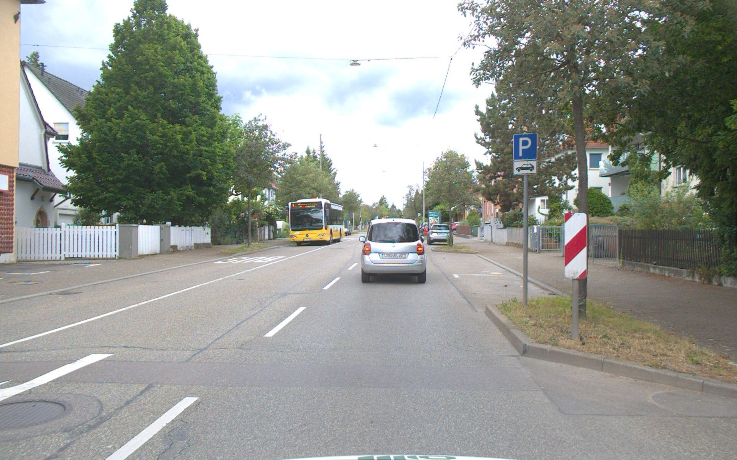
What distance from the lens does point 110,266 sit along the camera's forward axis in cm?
2061

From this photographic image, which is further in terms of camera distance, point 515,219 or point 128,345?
point 515,219

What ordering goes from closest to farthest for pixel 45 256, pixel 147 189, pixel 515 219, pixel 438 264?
1. pixel 438 264
2. pixel 45 256
3. pixel 147 189
4. pixel 515 219

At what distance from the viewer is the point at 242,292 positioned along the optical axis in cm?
1339

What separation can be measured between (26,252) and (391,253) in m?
17.1

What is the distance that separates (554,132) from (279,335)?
33494 millimetres

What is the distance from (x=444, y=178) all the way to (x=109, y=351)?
27331 mm

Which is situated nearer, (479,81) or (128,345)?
(128,345)

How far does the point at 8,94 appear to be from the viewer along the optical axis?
2119 cm

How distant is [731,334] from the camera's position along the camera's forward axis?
312 inches

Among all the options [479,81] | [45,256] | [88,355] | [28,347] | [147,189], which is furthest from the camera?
[147,189]

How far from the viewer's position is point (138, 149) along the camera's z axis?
29833mm

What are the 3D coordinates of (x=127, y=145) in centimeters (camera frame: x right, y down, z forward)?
(-1109, -347, 2779)

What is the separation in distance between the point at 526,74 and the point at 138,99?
76.8ft

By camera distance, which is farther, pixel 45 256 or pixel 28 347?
pixel 45 256

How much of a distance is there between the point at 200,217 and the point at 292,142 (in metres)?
6.75

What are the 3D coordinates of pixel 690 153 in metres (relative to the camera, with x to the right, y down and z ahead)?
(7.00, -1.54, 13.72)

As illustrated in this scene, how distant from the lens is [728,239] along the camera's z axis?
13024 mm

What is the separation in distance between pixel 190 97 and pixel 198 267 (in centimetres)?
1078

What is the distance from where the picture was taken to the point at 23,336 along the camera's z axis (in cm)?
833

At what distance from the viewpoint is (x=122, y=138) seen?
88.1 feet

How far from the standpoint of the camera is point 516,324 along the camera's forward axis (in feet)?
27.6

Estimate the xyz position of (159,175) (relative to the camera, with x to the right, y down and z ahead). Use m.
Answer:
(-10.11, -2.26, 29.16)
